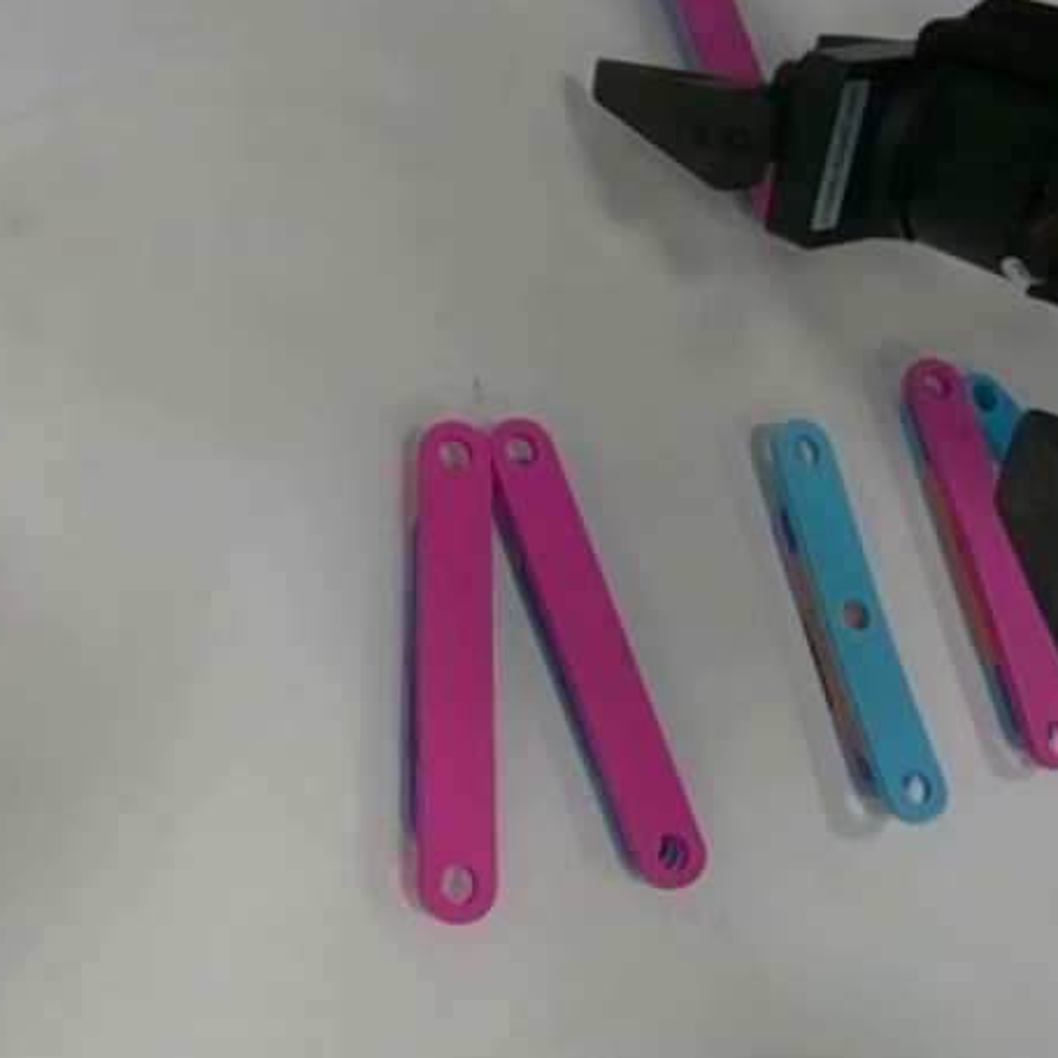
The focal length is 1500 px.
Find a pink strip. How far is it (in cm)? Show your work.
Pixel: (605, 689)
Edges: (505, 425), (679, 886)
Apparent size = √((679 − 505)² + (886 − 425)²) = 493 px
Actual size ≈ 12.8 cm
Distance = focal length × actual size ÷ apparent size = 1500 × 12.8 ÷ 493 = 38.9 cm
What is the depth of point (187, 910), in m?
0.346
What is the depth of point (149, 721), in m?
0.359
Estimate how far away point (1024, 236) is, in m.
0.373
